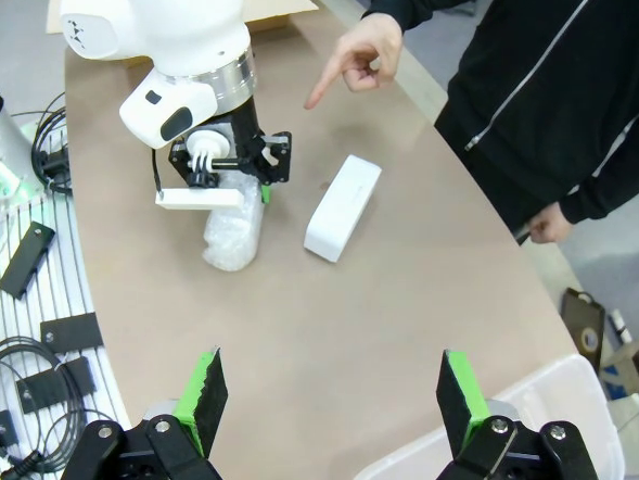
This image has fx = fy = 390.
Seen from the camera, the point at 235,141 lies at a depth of 358 millimeters.
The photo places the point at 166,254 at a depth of 492 millimeters.
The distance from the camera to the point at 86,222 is 499 millimeters.
